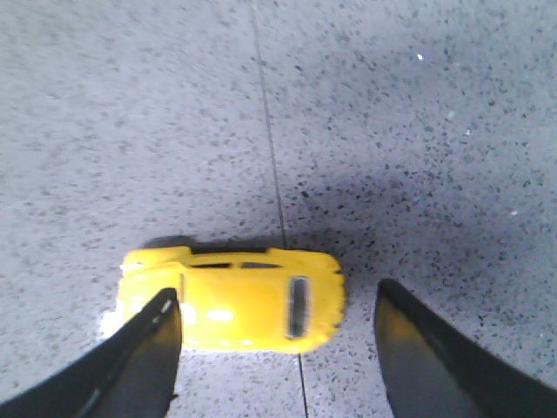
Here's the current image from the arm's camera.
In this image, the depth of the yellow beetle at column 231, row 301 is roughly 17 centimetres.
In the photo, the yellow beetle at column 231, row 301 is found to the left of the gripper.
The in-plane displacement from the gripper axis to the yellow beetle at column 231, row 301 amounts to 2 centimetres to the left and 3 centimetres down.
